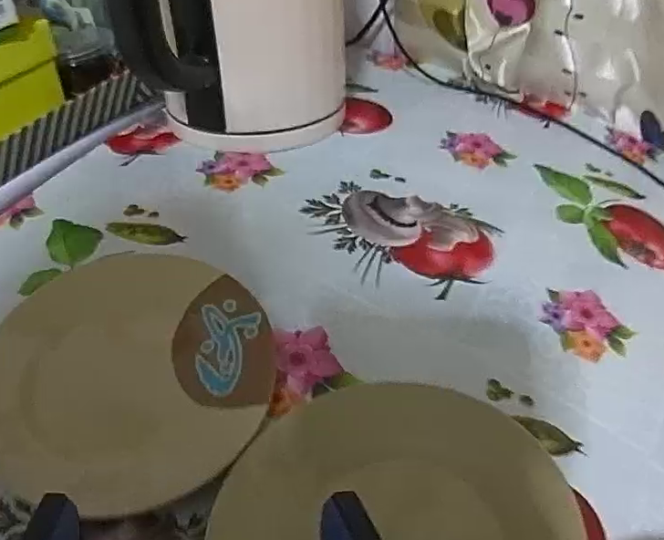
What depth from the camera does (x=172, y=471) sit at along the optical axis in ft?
0.671

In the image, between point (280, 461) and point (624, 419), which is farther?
point (624, 419)

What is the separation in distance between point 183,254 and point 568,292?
22.6 cm

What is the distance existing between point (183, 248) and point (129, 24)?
0.137 meters

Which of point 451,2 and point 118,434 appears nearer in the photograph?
point 118,434

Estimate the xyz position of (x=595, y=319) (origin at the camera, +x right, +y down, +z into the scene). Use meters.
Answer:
(0.152, 0.022, 0.297)

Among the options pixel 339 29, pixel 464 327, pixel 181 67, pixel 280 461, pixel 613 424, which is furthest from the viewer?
pixel 339 29

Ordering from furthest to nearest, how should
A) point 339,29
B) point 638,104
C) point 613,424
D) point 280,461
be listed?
point 638,104
point 339,29
point 613,424
point 280,461

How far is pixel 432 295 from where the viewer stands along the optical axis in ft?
0.990

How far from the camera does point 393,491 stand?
211 millimetres

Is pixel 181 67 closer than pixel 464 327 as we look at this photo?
No

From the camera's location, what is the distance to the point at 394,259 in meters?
0.320

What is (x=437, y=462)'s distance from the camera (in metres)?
0.219

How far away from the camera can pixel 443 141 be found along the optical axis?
1.393 ft

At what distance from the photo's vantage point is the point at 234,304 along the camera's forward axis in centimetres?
26.7

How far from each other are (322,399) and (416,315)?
83mm

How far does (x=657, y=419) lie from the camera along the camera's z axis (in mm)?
251

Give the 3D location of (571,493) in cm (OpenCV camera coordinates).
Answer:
(10.2, 8.4, 20.1)

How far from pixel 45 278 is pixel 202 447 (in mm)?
163

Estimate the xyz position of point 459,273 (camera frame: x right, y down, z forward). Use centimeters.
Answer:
(7.3, 0.0, 31.5)

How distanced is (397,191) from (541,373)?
0.514 feet

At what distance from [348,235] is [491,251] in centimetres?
8.7

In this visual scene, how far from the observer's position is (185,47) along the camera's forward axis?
347 mm
